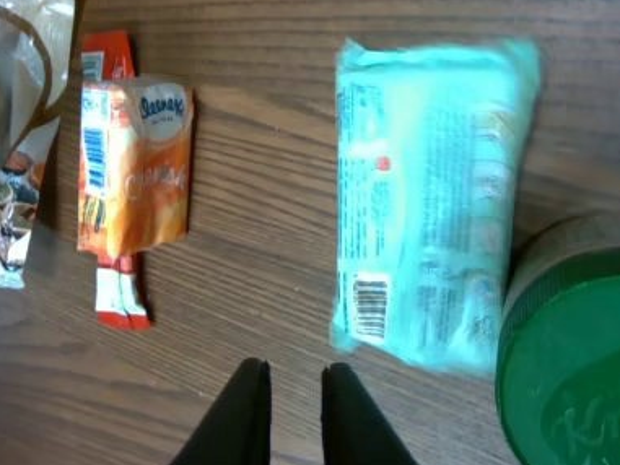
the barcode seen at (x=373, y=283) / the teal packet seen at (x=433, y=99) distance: 7.4 centimetres
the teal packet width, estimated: 6.4 centimetres
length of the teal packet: 12.1 centimetres
